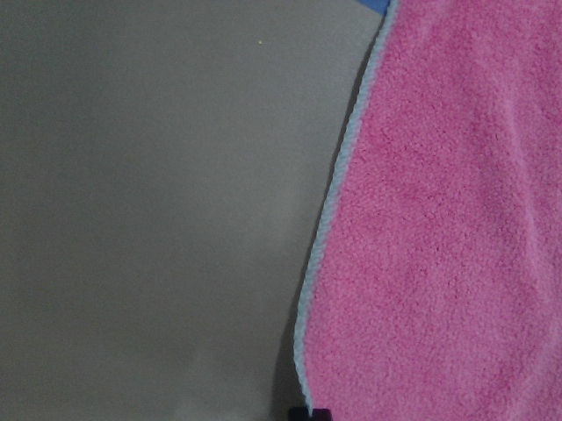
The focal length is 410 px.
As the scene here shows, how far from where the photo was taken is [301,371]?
0.161 meters

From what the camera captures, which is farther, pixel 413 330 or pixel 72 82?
pixel 413 330

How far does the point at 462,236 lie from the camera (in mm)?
184

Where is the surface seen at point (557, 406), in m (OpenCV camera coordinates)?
(0.132, 0.093, 0.193)

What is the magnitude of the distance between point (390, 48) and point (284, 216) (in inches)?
3.51

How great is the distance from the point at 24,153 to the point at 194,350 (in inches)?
3.71

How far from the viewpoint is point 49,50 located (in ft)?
0.483

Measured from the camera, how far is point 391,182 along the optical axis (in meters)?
0.177

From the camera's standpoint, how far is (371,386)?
0.169 meters

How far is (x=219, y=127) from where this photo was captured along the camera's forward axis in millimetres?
161

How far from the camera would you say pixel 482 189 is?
7.37 inches

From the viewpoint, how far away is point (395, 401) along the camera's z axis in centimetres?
17.2

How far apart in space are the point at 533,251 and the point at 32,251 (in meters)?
0.214

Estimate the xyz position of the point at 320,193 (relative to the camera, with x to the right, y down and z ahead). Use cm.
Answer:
(1.7, -0.8, 17.1)

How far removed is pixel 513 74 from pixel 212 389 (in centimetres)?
19.7

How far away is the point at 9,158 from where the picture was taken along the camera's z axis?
14.2cm

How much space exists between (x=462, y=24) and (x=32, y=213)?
0.199m

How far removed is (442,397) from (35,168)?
18.8 centimetres

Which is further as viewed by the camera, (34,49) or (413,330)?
(413,330)

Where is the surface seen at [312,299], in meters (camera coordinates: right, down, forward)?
(0.013, 0.036, 0.166)
